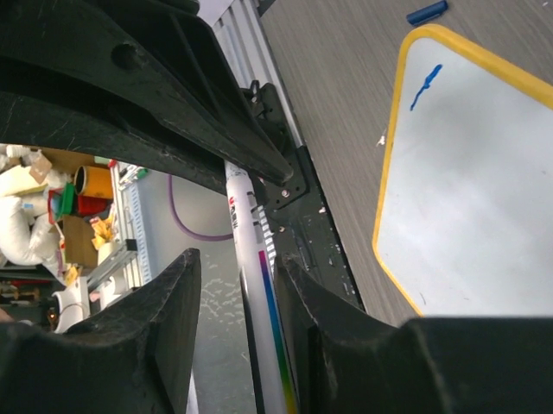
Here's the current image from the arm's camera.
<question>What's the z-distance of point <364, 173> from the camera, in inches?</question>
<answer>Depth: 18.8 in.</answer>
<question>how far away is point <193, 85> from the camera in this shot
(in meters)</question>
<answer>It's about 0.139 m away.</answer>
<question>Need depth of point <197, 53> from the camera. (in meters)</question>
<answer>Estimated at 0.157 m.</answer>
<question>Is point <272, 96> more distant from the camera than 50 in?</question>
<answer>No</answer>
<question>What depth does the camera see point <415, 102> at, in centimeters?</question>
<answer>Depth: 24.5 cm.</answer>
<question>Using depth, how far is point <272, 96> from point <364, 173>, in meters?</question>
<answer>They're about 0.205 m apart.</answer>
